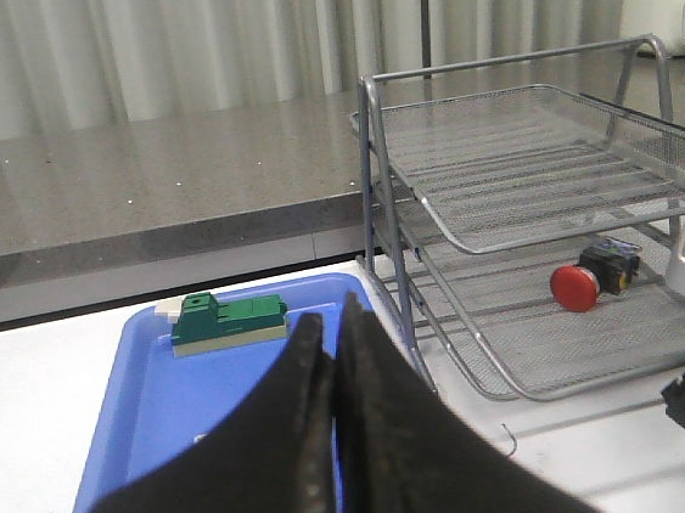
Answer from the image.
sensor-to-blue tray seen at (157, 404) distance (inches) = 22.3
